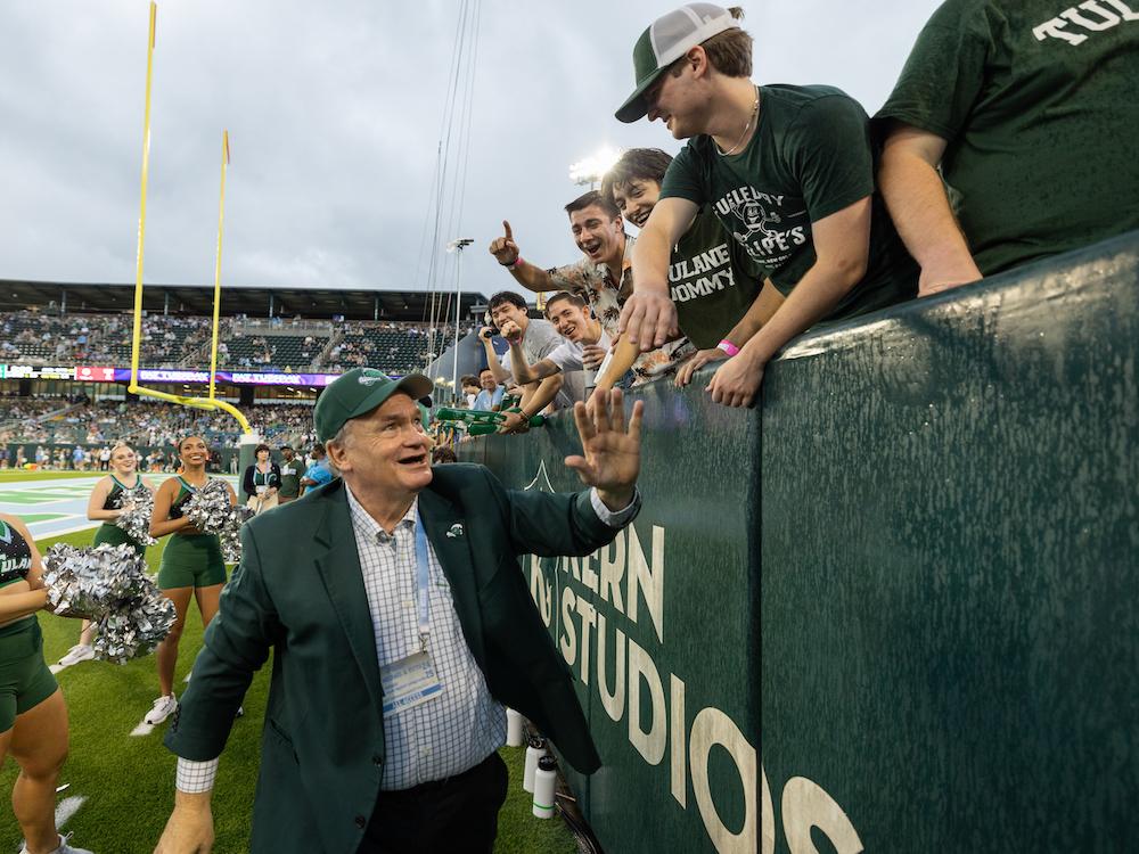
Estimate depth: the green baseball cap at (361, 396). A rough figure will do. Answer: Roughly 160 cm.
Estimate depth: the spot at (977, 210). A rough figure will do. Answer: Roughly 123 cm.
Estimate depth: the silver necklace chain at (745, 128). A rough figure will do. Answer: Roughly 146 cm.
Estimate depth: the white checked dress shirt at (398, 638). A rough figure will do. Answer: Roughly 150 cm.
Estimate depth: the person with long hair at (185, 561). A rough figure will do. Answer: Roughly 355 cm.
